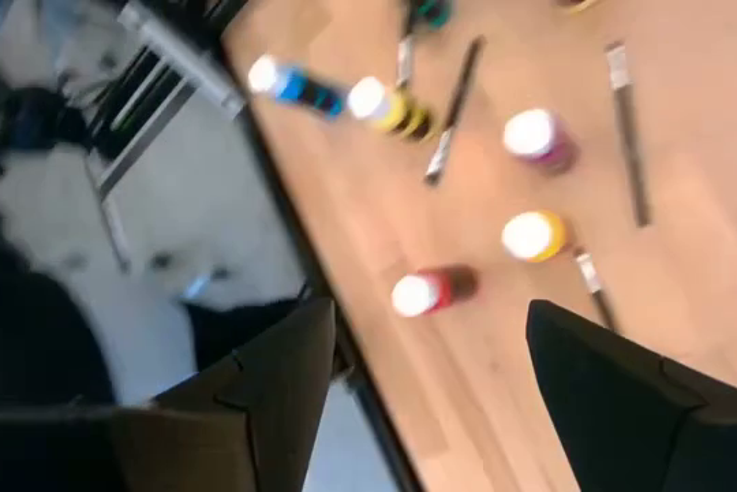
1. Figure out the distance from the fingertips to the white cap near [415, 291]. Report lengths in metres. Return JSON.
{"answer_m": 0.206}
